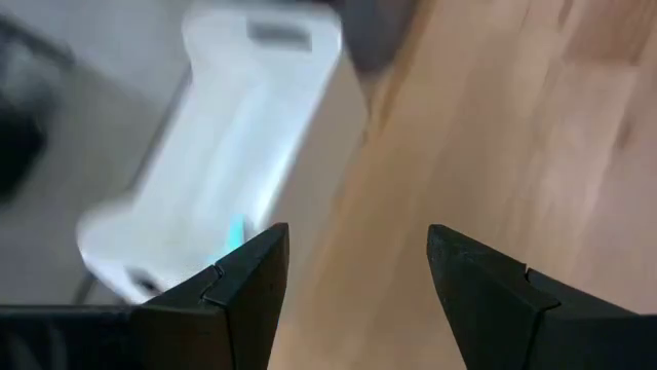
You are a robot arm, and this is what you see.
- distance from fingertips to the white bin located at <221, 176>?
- Estimated at 21 centimeters.
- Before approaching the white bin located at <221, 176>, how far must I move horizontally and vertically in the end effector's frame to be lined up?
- Go 11 centimeters to the left and 3 centimeters down.
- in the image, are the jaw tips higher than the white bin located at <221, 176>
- No.
